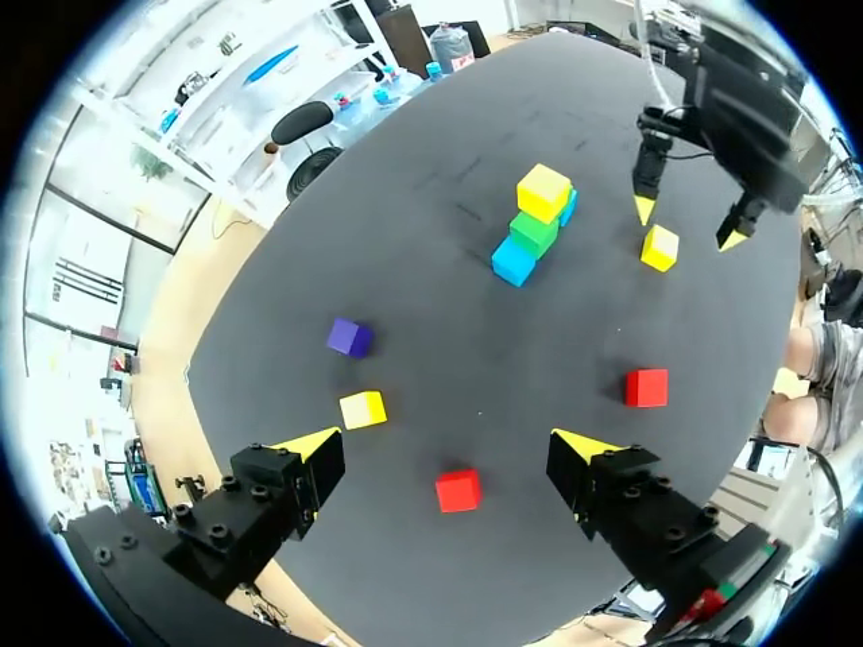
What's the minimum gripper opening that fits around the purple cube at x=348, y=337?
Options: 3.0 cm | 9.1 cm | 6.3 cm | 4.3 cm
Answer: 4.3 cm
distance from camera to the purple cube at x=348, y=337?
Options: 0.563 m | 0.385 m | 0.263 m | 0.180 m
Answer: 0.263 m
